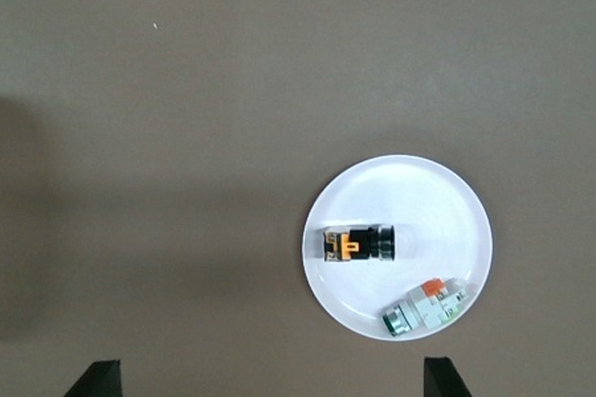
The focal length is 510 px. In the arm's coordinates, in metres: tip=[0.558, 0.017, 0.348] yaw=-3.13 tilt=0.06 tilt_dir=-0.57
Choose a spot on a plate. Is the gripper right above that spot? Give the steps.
Plate: pixel (411, 193)
Spot straight below the gripper: (310, 214)
Offset right in the image: about 0.099 m
Offset up in the image: about 0.019 m
Image right, in the arm's axes = (cos(yaw), sin(yaw)) = (cos(-3.13), sin(-3.13)) = (-1.000, -0.012)
Image up, in the arm's axes = (-sin(yaw), cos(yaw)) = (0.012, -1.000)
Move = offset right * image right + offset up * image up = 0.099 * (-1.000, -0.012) + 0.019 * (0.012, -1.000) = (-0.099, -0.020) m
Target = tip + move = (0.558, 0.017) + (-0.099, -0.020) = (0.459, -0.003) m
Length of the move = sqrt((-0.099)^2 + (-0.020)^2) = 0.101 m
Lined up (within 0.02 m)? 0.101 >= 0.02, so no
